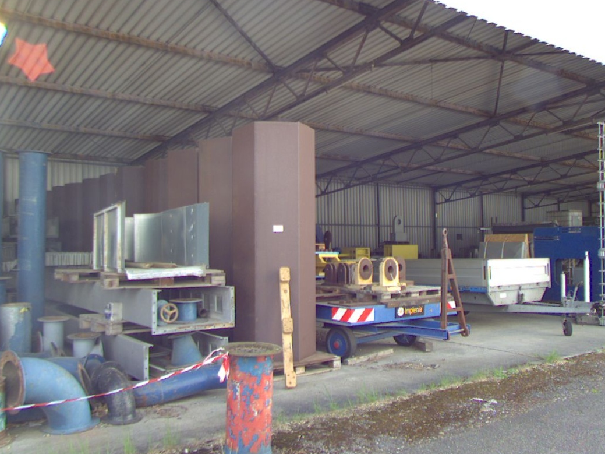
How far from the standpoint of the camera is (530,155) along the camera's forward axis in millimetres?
22611

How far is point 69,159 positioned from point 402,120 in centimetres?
1018

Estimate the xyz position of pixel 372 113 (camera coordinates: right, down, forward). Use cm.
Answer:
(192, -301, 1609)

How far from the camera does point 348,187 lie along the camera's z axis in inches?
973

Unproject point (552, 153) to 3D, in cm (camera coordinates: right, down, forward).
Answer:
(991, -279, 2338)

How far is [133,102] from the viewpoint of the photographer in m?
13.6

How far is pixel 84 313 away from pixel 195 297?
4.88 feet

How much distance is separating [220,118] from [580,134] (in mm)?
12827

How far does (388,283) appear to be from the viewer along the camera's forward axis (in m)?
7.26

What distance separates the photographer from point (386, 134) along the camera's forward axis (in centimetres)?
1799

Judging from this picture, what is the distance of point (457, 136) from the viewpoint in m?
19.4

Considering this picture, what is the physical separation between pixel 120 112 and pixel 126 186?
18.2 feet

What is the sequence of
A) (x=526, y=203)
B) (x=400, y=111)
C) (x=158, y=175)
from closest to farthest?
(x=158, y=175), (x=400, y=111), (x=526, y=203)

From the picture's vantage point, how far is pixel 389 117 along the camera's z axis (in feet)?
54.3

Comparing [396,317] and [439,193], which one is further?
[439,193]

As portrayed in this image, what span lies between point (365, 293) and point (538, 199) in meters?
29.3

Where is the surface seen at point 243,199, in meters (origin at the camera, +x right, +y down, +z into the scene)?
(-0.67, -0.30, 6.40)

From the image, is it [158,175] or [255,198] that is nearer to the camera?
[255,198]

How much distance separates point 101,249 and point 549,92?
12772 millimetres

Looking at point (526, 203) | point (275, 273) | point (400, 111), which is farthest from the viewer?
point (526, 203)

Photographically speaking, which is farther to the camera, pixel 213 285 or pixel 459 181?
pixel 459 181

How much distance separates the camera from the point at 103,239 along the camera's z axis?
6203mm

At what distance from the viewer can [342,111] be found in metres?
15.7
